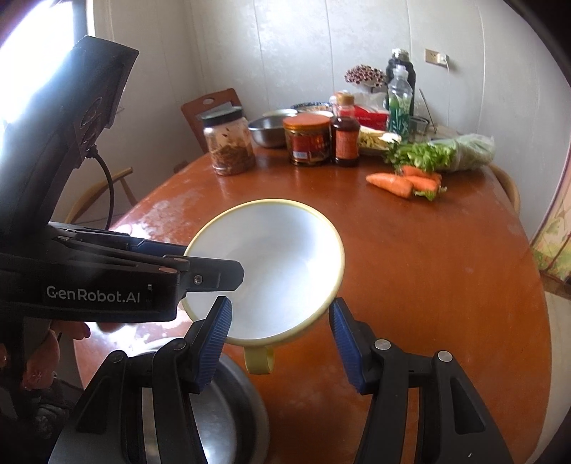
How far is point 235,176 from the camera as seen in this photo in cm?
44.9

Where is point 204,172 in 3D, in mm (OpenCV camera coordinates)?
(-187, -173, 493)

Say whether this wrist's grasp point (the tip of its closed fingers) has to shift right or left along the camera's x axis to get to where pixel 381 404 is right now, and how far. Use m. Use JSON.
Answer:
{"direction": "right", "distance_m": 0.029}

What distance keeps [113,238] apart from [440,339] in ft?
0.993

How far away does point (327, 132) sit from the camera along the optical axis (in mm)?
402

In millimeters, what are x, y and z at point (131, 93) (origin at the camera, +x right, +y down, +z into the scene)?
(-783, -783, 739)

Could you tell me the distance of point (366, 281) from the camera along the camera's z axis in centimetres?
23.5

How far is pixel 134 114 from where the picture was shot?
0.816 m

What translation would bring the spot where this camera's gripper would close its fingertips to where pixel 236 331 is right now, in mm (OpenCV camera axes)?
(-30, 20, 3)

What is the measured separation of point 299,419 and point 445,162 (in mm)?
490

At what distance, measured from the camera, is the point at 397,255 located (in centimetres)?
25.4

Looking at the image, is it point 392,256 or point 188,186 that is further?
point 188,186

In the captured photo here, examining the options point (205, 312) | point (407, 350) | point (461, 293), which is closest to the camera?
point (205, 312)

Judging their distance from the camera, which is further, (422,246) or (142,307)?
(422,246)

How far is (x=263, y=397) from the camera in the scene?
0.526 feet

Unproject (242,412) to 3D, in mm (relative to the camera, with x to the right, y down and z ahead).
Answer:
(-27, 116, 117)

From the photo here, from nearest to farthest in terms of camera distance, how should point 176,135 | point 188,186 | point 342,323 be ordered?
point 342,323, point 188,186, point 176,135

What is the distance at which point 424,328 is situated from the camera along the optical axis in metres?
0.182

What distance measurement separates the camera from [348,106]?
345 mm

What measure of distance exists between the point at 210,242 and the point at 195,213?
0.233 metres

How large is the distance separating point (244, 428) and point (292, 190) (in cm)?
35.5

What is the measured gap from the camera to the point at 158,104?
3.047 ft

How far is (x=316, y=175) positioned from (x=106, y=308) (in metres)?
0.414

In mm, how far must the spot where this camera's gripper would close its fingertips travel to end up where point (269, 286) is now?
37

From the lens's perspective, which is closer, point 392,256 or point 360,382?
point 360,382

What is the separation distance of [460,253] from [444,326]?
126mm

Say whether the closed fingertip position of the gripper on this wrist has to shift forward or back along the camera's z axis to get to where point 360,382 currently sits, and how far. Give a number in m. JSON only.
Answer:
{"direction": "back", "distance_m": 0.065}
